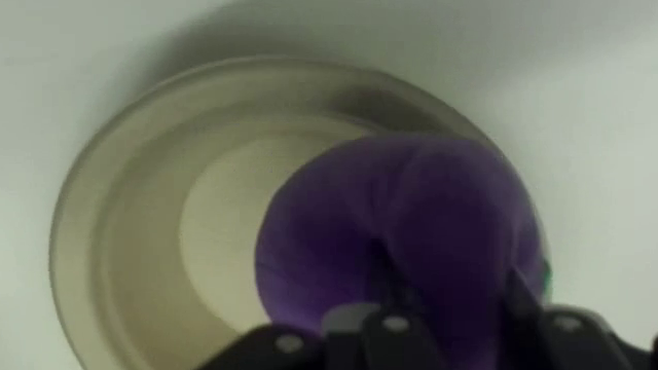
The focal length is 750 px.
the bowl at (136, 259) distance from viewpoint (inches): 10.0
further back: the spot at pixel (228, 269) or the spot at pixel (373, 153): spot at pixel (228, 269)
excess range of the spot at pixel (268, 186) relative to the spot at pixel (299, 108) (inches): 2.1
the bowl at (136, 259) → the spot at pixel (228, 269) length (inches): 1.4
the spot at pixel (221, 243) depth from viewpoint (inches): 10.7
the spot at pixel (268, 186) / the spot at pixel (299, 108) distance (inches): 2.3
